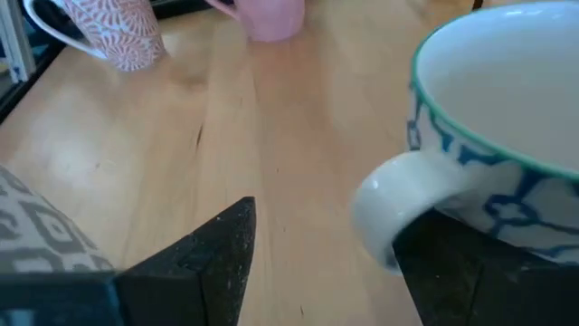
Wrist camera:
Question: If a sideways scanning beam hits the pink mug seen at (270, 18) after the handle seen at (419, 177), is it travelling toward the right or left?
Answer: Left.

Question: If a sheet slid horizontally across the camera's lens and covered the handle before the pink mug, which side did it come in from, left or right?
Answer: Right.

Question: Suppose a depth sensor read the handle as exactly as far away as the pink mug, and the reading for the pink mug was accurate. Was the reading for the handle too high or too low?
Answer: Too high.

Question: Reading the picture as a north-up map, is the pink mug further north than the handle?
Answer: Yes.

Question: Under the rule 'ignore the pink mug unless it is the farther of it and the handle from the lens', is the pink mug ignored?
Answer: No.

